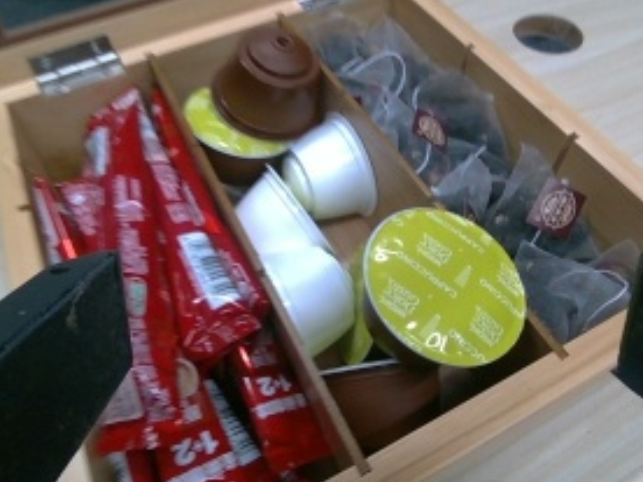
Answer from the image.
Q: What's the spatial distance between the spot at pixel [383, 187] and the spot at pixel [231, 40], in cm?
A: 11.3 cm
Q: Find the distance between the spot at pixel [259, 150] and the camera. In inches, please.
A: 9.1 in
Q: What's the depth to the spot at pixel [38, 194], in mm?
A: 188 mm
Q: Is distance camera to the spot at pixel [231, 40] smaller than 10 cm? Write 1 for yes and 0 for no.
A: 0
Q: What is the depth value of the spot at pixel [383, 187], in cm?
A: 22.8 cm
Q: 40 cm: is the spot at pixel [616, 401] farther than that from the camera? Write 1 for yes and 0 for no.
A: 0
